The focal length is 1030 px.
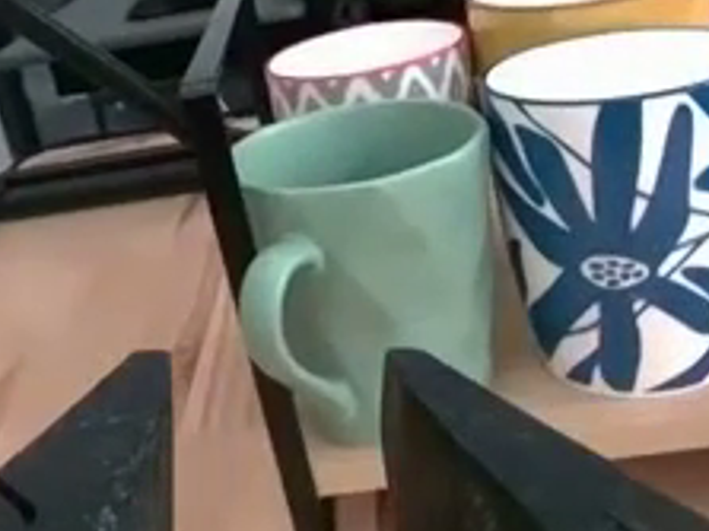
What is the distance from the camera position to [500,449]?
0.085 m

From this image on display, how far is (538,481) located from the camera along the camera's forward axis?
0.079 m

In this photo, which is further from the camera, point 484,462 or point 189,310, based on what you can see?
point 189,310

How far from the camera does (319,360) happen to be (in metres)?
0.334

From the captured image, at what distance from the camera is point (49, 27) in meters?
0.744

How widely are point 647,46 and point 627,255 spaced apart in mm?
81

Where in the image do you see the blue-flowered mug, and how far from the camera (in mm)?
(650,214), 324 mm

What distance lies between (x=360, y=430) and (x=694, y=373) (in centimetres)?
11.0

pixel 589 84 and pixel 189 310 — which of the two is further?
pixel 189 310

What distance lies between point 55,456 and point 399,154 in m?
0.312

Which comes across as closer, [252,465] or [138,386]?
[138,386]

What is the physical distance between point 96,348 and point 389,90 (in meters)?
0.247

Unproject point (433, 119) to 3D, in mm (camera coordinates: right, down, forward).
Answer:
(26, -51, 370)

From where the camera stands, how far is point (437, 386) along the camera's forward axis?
9.8 centimetres

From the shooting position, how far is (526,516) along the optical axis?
75 mm

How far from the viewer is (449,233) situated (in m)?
0.321

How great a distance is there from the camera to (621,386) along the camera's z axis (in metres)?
0.360

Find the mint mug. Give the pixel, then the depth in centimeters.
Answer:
[383,278], 31.9 centimeters

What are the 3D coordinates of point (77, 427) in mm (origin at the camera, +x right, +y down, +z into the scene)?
(-23, 13, 83)
